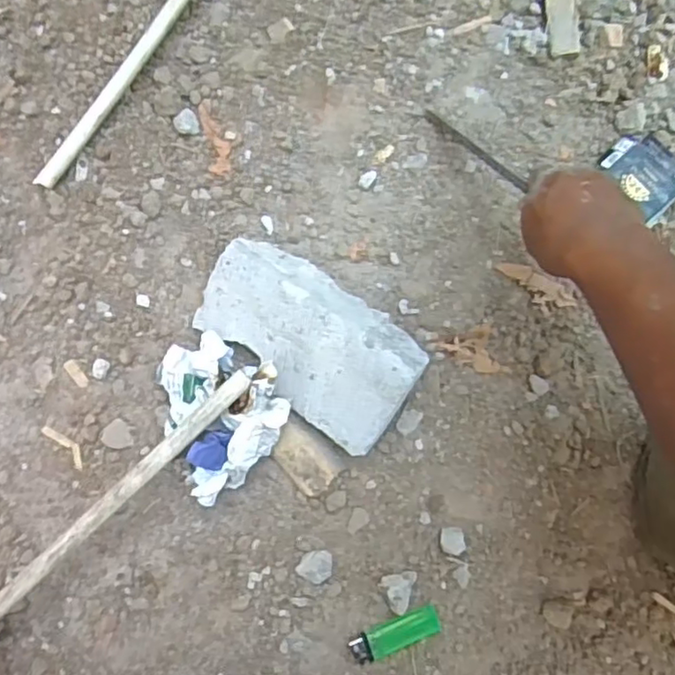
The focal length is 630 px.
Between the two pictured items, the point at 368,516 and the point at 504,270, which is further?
the point at 504,270

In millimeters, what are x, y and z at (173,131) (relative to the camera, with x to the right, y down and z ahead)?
(-163, -205, 625)

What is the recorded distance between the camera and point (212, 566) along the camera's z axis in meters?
0.545

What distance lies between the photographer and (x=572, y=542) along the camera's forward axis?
57.8 centimetres

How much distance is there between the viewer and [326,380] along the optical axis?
53.4 centimetres

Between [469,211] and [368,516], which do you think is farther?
[469,211]

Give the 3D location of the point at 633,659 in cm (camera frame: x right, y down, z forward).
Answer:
(26.5, 28.9, 56.2)

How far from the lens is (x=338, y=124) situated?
63.2 centimetres

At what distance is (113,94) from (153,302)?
0.682ft

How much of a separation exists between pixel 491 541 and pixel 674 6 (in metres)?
0.581

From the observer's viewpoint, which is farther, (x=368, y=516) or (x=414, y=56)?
(x=414, y=56)

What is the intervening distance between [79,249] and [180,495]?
0.248m

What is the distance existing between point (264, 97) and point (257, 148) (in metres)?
0.056

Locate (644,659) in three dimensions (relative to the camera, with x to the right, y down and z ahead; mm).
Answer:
(276, 290, 563)

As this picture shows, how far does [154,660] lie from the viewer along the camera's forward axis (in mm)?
528

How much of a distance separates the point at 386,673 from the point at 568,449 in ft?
0.852

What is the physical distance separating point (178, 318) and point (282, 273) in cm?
12.1

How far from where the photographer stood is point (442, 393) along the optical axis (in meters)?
0.587

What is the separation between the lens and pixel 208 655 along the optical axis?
0.527m

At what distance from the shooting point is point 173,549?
0.548m

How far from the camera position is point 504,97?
648 millimetres
